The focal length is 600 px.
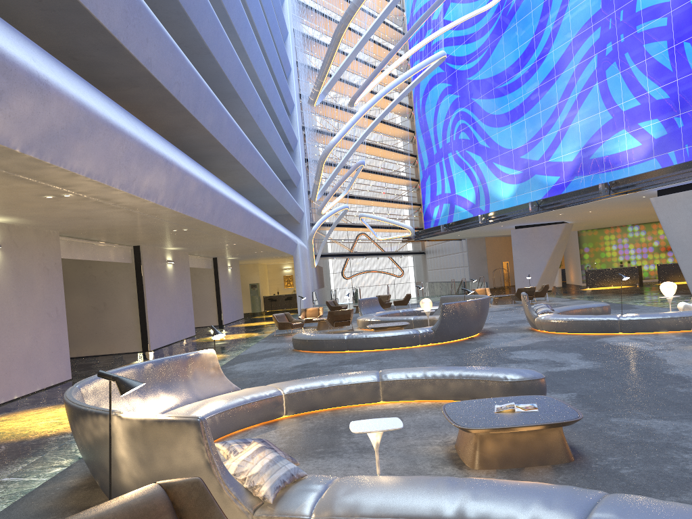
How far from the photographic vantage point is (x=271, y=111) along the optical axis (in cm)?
3440

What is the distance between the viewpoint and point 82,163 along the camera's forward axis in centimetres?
791

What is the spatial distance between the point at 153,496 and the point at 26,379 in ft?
34.4

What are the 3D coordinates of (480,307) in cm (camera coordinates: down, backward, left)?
(69, -1512, -339)

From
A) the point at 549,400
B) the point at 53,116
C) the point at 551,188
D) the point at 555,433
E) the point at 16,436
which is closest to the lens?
the point at 555,433

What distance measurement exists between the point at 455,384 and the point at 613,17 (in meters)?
23.2

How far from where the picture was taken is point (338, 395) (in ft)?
26.6

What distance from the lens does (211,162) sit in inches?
914

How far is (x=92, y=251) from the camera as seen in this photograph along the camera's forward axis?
54.0 ft

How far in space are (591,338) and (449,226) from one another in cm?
2500

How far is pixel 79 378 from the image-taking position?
14089mm

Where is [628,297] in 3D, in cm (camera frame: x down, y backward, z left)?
(74, -2495, -1175)

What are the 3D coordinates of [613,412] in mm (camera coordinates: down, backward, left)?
(1498, -6766, -3019)

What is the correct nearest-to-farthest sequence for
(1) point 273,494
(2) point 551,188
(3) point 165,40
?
(1) point 273,494
(3) point 165,40
(2) point 551,188

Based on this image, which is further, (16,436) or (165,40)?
(165,40)

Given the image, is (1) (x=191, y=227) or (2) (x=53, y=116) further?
(1) (x=191, y=227)

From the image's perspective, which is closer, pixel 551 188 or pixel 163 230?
pixel 163 230

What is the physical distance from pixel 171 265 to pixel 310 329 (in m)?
5.68

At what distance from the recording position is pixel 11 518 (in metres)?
5.03

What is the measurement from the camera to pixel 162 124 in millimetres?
17488

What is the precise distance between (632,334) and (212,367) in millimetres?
9633

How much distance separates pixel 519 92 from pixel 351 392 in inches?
1098

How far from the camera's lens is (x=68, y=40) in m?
11.4
